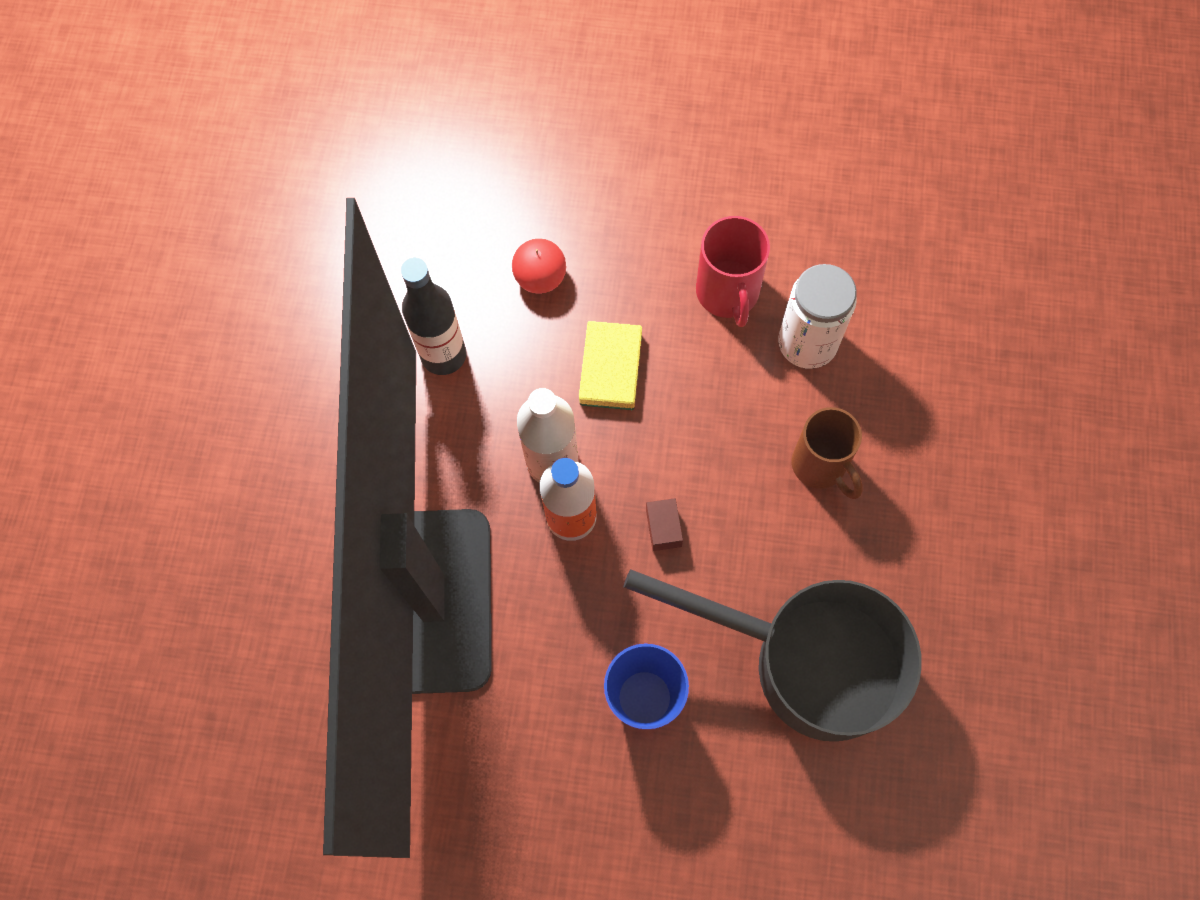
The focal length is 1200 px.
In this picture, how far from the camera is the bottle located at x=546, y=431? 1.3 metres
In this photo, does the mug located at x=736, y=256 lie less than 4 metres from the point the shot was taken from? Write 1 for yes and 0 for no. 1
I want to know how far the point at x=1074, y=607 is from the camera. 1.4 metres
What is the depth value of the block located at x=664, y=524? 1.4 metres
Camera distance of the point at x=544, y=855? 1.3 metres
